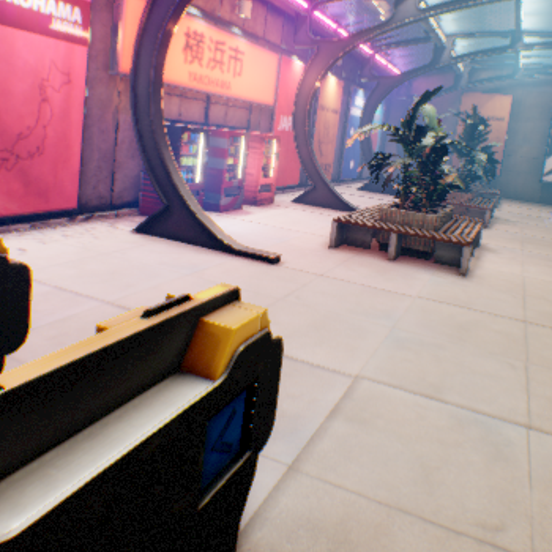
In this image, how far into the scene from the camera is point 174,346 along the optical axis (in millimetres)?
2225

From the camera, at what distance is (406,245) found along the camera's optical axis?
33.0 feet

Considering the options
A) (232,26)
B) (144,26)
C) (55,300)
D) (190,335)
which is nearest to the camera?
(190,335)

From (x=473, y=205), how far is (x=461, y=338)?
33.8ft

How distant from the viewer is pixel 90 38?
888cm

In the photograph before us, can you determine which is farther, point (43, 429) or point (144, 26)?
point (144, 26)

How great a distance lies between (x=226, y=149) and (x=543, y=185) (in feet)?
70.2

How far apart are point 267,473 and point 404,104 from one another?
28.5m

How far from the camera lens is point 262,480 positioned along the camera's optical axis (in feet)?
11.4

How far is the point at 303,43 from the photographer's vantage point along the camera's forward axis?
14511 millimetres

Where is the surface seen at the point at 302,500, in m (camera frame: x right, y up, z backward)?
(0.17, -1.33, -3.32)

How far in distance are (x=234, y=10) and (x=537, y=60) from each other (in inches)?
792

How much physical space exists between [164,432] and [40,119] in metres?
8.07

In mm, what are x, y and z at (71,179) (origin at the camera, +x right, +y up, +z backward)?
(-3715, 1837, -9368)

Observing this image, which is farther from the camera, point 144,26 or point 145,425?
point 144,26

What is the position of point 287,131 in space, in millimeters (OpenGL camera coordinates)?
(427, 5035, -16863)

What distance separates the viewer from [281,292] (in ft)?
23.3

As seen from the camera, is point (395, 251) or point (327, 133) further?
point (327, 133)

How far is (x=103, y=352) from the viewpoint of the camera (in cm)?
184

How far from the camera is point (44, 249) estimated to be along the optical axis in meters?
7.89

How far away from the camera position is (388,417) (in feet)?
14.1

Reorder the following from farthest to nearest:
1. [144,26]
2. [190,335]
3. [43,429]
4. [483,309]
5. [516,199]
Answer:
[516,199], [144,26], [483,309], [190,335], [43,429]

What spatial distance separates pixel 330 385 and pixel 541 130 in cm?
2667
